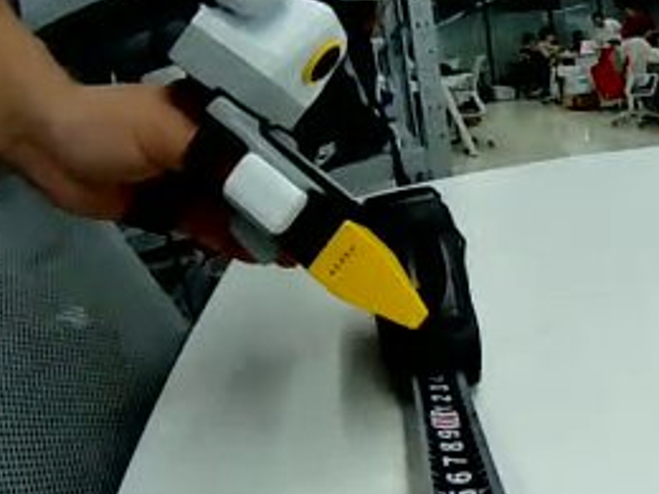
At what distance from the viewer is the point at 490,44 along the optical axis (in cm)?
561.7

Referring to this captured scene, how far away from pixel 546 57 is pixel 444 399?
600.6 centimetres

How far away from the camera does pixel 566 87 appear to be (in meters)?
4.923

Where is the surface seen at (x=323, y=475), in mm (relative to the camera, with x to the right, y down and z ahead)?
(-6, 92, 207)

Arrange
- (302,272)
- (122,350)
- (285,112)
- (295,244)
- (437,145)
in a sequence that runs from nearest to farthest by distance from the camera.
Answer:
1. (295,244)
2. (285,112)
3. (122,350)
4. (302,272)
5. (437,145)

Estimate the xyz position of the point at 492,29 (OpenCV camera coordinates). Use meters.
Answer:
(1.724, -2.570, 5.647)

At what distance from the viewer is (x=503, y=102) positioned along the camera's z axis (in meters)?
5.668

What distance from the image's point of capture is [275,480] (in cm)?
21.2

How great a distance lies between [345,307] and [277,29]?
19.2cm

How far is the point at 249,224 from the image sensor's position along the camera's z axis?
0.789 feet

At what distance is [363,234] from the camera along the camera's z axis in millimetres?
216

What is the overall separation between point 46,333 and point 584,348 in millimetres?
290

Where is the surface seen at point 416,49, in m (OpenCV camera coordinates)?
(0.156, -0.404, 1.033)

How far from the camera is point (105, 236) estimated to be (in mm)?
363

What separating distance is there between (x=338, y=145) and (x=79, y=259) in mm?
885

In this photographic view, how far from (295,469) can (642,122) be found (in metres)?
4.777

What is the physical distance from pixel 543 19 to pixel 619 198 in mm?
6025

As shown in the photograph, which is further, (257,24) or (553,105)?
(553,105)

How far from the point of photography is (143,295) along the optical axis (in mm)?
376

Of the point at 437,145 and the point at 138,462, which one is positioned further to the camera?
the point at 437,145

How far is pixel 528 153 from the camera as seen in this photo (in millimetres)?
3593

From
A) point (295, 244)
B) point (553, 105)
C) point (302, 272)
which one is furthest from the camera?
point (553, 105)

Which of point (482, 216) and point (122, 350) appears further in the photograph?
point (482, 216)
